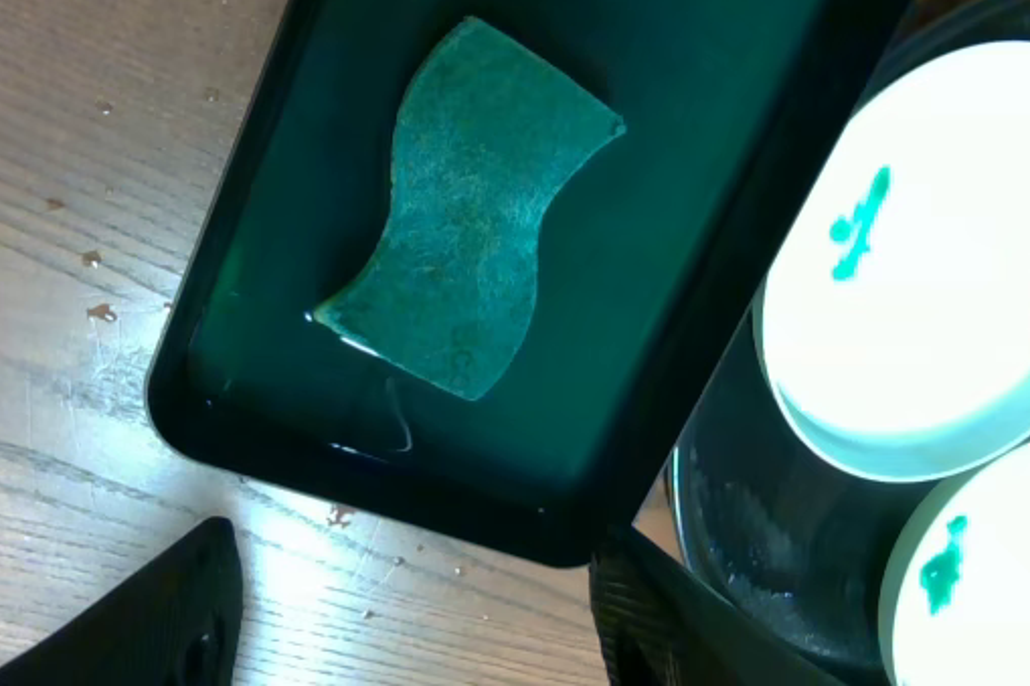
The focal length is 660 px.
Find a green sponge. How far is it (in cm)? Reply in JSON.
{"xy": [500, 126], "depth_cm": 22.0}
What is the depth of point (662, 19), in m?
0.245
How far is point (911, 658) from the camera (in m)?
0.335
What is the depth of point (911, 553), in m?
0.313
